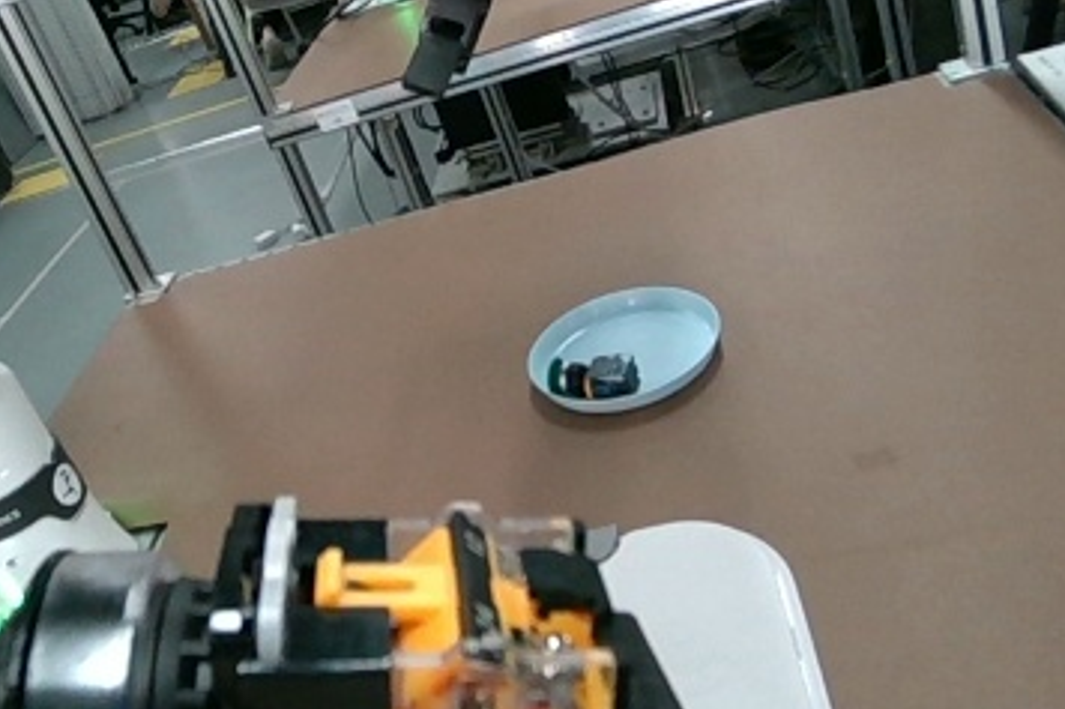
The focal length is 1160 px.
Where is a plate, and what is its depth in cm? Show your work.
Pixel: (662, 330)
Edges: (532, 374), (718, 327)
Apparent span = √((718 − 532)² + (374 − 327)²) = 192 px
Actual span ≈ 17.7 cm
Depth = focal length × actual span ÷ apparent span = 1160 × 17.7 ÷ 192 = 106.9 cm
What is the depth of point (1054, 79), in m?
1.299
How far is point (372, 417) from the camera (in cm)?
116.9
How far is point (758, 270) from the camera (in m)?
1.159
